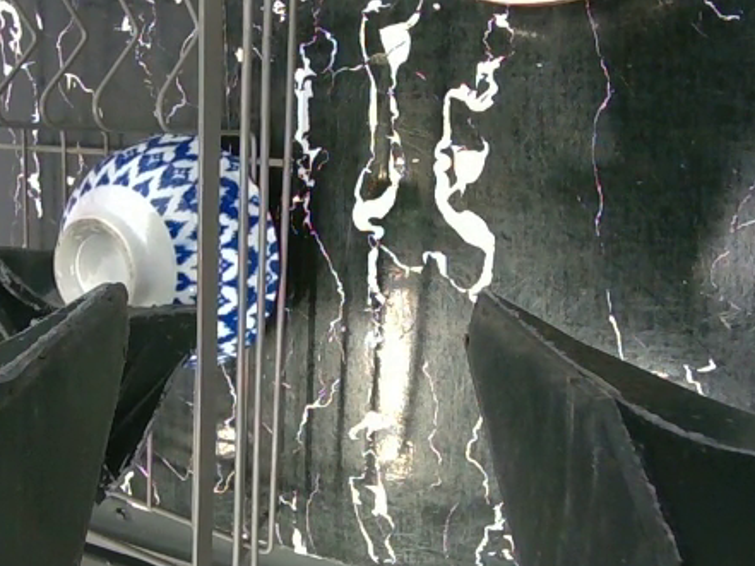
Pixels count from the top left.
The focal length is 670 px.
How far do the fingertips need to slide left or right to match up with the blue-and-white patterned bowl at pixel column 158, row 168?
It comes to 58 mm to the left.
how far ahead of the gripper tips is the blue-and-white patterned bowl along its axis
Looks like 121 mm.
